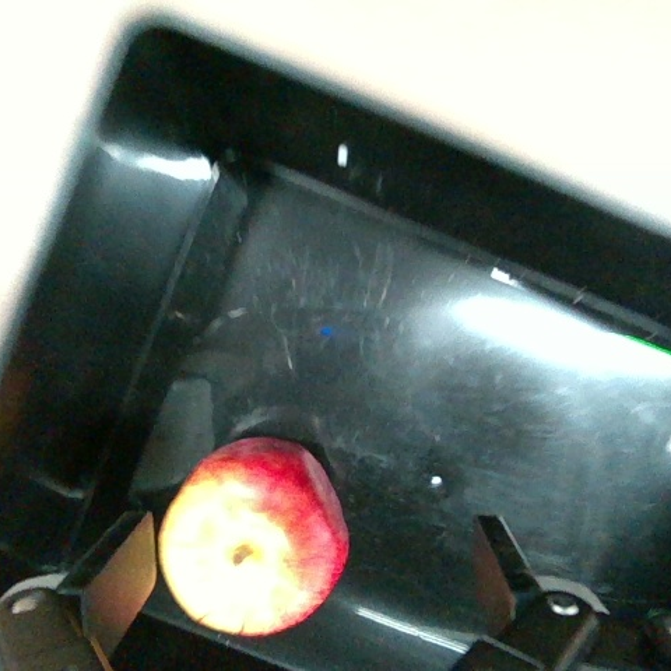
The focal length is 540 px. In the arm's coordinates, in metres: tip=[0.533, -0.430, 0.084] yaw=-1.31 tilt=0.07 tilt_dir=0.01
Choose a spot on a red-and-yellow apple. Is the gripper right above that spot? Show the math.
Red-and-yellow apple: pixel (252, 537)
Going straight down, the gripper lands at: (316, 514)
Error right in the picture ≈ -0.022 m
Error up in the picture ≈ -0.005 m
Picture right, in the arm's axes = (cos(yaw), sin(yaw)) = (cos(-1.31), sin(-1.31)) = (0.258, -0.966)
Picture up, in the arm's axes = (-sin(yaw), cos(yaw)) = (0.966, 0.258)
Move = error right · picture right + error up · picture up = -0.022 · (0.258, -0.966) + (-0.005) · (0.966, 0.258) = (-0.011, 0.020) m
Goal = tip + move = (0.533, -0.430) + (-0.011, 0.020) = (0.522, -0.410) m
Length of the move = √((-0.011)² + 0.020²) = 0.023 m
Lined up (within 0.02 m)? 0.023 ≥ 0.02, so no
